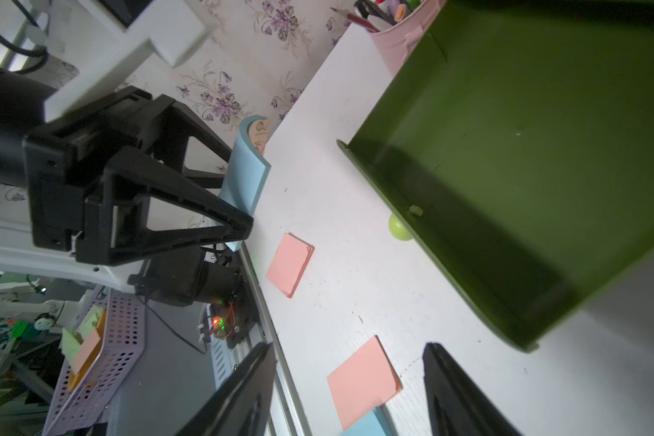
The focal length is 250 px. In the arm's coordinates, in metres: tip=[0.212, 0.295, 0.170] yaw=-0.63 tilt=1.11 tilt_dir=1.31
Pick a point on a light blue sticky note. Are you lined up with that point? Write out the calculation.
Light blue sticky note: at (247, 165)
Going straight down, the gripper lands at: (457, 363)
Error right in the picture ~ -0.058 m
Error up in the picture ~ 0.100 m
Picture right, in the arm's axes = (cos(yaw), sin(yaw)) = (cos(-0.63), sin(-0.63)) = (0.808, -0.589)
Picture up, in the arm's axes = (-sin(yaw), cos(yaw)) = (0.589, 0.808)
Move = error right * picture right + error up * picture up = -0.058 * (0.808, -0.589) + 0.100 * (0.589, 0.808) = (0.012, 0.115) m
Target = tip + move = (0.212, 0.295) + (0.012, 0.115) = (0.224, 0.410) m
Length of the move = sqrt(0.012**2 + 0.115**2) = 0.116 m
Lined up (within 0.02 m)? 0.116 >= 0.02, so no
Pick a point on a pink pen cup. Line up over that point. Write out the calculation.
Pink pen cup: at (395, 41)
Going straight down, the gripper lands at: (457, 363)
Error right in the picture ~ 0.024 m (measured parallel to the ground, though from here the point appears left of the landing spot)
Error up in the picture ~ 0.282 m
Picture right, in the arm's axes = (cos(yaw), sin(yaw)) = (cos(-0.63), sin(-0.63)) = (0.808, -0.589)
Picture up, in the arm's axes = (-sin(yaw), cos(yaw)) = (0.589, 0.808)
Move = error right * picture right + error up * picture up = 0.024 * (0.808, -0.589) + 0.282 * (0.589, 0.808) = (0.185, 0.214) m
Target = tip + move = (0.212, 0.295) + (0.185, 0.214) = (0.397, 0.509) m
Length of the move = sqrt(0.185**2 + 0.214**2) = 0.283 m
Lined up to begin with (within 0.02 m)? 0.283 >= 0.02, so no
